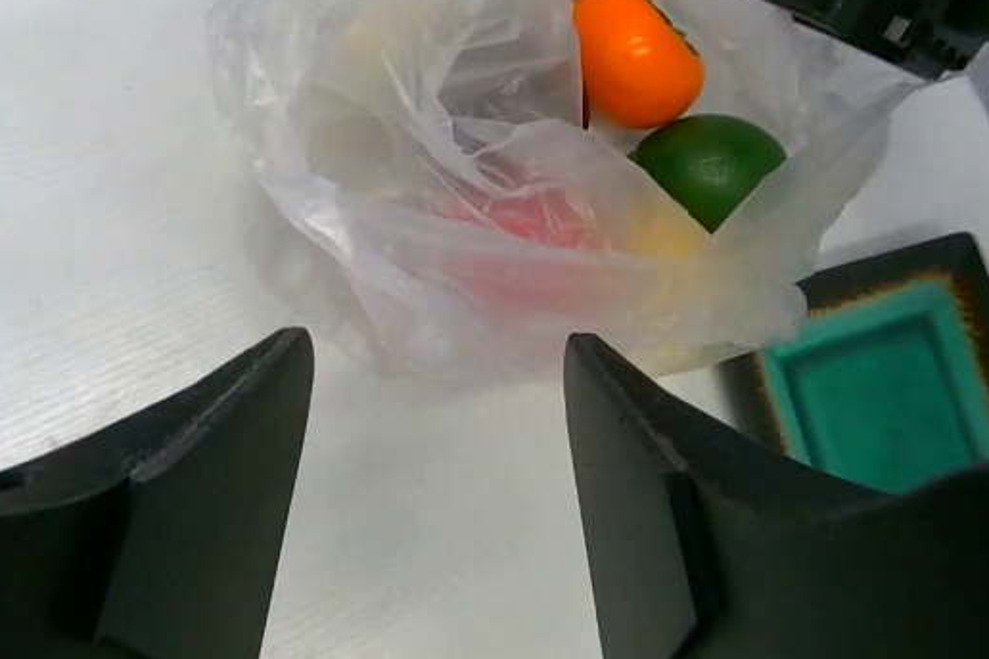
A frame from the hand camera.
Q1. In a y-up frame laid over the photo, is the y component of the offset vector from the green fruit at pixel (708, 163) toward the orange fruit at pixel (637, 54) positive or negative?
1. positive
2. negative
A1. 1

Q2. With a dark bar growing down from the image's top, would the orange fruit at pixel (637, 54) stay uncovered longer than the green fruit at pixel (708, 163)?
1. yes
2. no
A2. 2

